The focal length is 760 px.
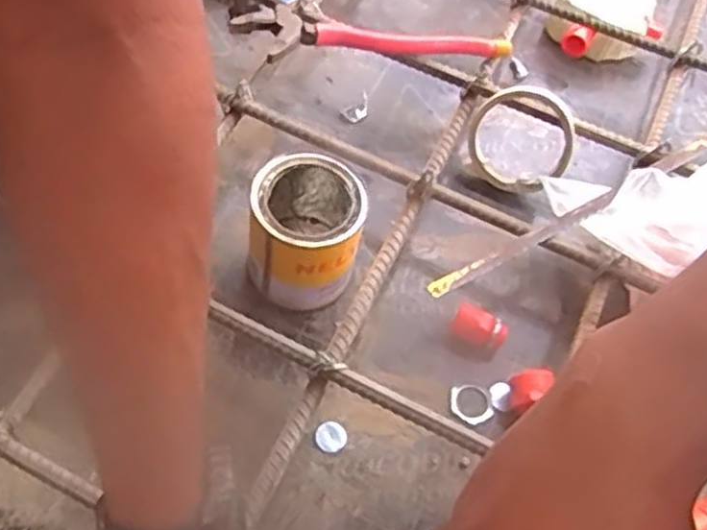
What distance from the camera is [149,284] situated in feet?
0.985

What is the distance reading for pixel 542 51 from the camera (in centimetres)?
79.8

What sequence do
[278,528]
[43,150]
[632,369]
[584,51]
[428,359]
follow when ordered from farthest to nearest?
1. [584,51]
2. [428,359]
3. [278,528]
4. [43,150]
5. [632,369]

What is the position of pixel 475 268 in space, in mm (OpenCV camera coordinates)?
(89, 2, 575)

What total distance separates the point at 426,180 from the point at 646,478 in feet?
1.314

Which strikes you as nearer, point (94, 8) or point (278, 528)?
point (94, 8)

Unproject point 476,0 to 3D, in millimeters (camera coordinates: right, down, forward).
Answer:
(134, -291, 832)

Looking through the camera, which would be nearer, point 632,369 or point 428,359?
point 632,369

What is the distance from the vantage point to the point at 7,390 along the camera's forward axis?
1.759 feet

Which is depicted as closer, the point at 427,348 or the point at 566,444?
the point at 566,444

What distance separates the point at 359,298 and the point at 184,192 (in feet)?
0.940

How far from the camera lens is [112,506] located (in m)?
0.348

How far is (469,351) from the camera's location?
0.620 meters

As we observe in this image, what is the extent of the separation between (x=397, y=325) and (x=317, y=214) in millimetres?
111

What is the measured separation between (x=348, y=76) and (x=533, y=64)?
0.202 metres

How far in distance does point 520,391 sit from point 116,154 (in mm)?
390

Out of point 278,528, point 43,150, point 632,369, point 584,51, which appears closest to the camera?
point 632,369

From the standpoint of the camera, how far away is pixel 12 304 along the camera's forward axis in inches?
22.34

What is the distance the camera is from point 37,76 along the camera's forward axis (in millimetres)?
258

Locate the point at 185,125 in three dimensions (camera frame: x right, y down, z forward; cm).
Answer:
(-6.2, -5.2, 27.6)

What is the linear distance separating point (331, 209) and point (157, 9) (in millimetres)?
364

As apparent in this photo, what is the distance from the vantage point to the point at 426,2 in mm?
858

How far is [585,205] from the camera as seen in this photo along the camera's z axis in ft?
2.034
